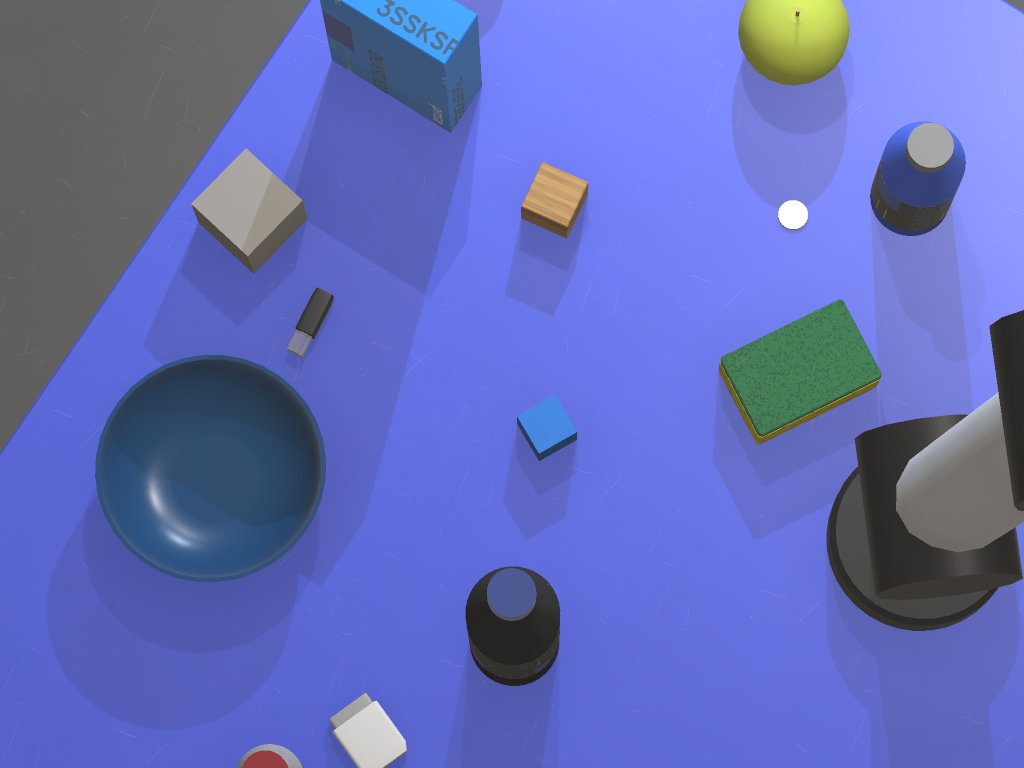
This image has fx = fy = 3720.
The real-world distance between the box near (410, 51) and the plug near (368, 734) is approximately 0.45 m.
The range from the camera to the plug near (368, 734) is 2.46 m.
The spot at pixel (993, 418) lies at roughly 2.11 m from the camera.
